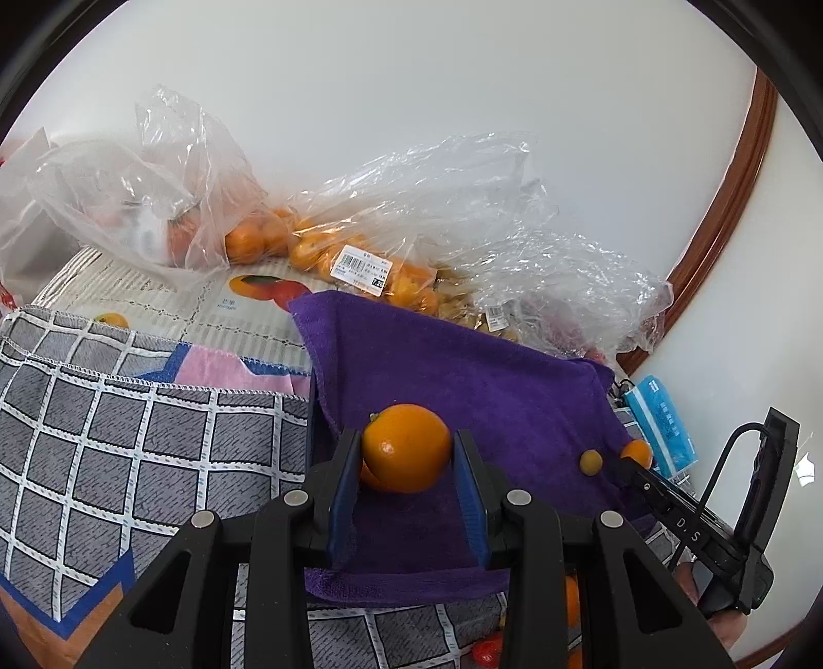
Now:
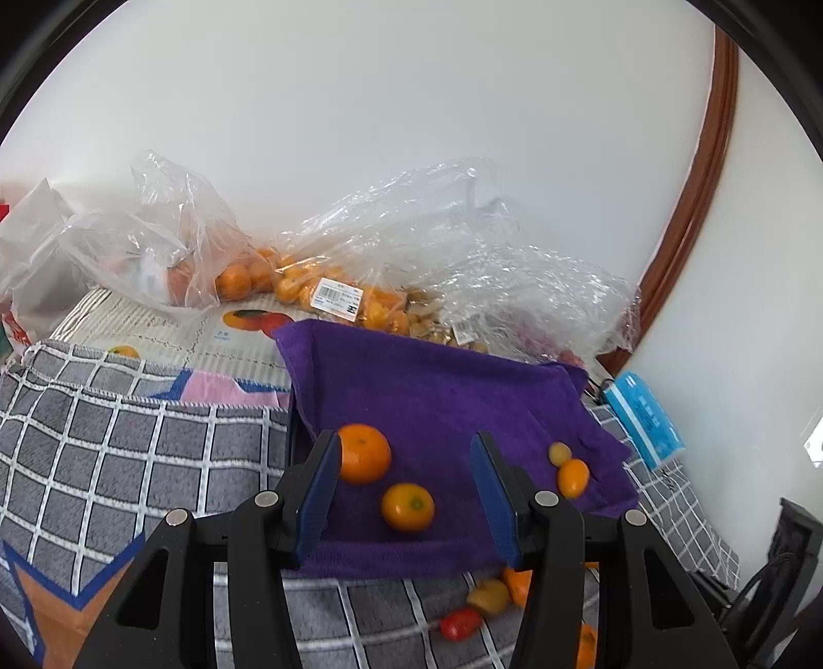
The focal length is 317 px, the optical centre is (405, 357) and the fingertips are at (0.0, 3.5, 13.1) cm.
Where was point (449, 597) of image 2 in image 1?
[482, 621]
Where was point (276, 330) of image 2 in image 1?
[292, 301]
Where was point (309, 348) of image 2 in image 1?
[333, 326]
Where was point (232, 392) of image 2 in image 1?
[238, 374]
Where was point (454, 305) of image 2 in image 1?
[491, 289]
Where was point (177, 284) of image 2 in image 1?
[178, 242]
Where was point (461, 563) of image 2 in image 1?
[498, 585]
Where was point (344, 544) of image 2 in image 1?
[370, 575]
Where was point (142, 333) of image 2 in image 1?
[134, 298]
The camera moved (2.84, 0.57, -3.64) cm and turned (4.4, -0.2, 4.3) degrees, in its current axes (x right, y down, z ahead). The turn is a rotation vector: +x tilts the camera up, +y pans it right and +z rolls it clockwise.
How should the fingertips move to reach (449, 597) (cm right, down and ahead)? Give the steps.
Same point in image 1: (482, 621)
Lens distortion: too large to triangulate
Depth ≈ 15.6 cm
Right of the camera ≈ 2.8 cm
Down from the camera ≈ 15.1 cm
Offset = (right, down, depth) - fingertips = (2.8, 15.1, 15.6) - (0.0, 3.5, 13.1) = (2.8, 11.6, 2.5) cm
Between the fingers? no
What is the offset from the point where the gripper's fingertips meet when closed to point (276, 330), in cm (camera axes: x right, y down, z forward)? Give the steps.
Same point in image 1: (292, 301)
Lens distortion: too large to triangulate
Depth ≈ 26.1 cm
Right of the camera ≈ -11.3 cm
Down from the camera ≈ -2.4 cm
Offset = (right, down, depth) - fingertips = (-11.3, -2.4, 26.1) - (0.0, 3.5, 13.1) = (-11.3, -5.9, 13.0) cm
Between the fingers? no
